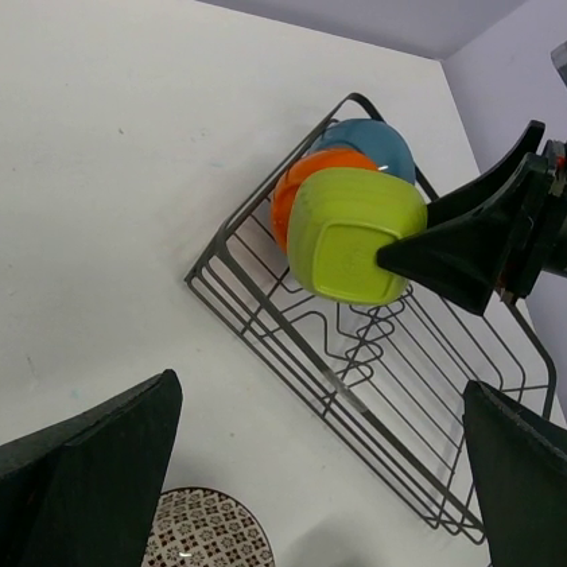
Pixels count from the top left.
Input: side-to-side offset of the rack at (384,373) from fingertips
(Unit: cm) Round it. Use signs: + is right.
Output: +5
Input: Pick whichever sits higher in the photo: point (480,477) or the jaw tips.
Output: the jaw tips
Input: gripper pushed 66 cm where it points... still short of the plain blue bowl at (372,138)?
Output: no
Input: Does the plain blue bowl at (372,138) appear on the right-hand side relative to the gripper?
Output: yes
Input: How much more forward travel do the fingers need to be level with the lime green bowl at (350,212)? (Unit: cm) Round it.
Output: 20
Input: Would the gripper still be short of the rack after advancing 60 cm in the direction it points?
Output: no
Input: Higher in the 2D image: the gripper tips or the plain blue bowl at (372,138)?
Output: the plain blue bowl at (372,138)
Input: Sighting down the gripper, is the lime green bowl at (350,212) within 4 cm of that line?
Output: no
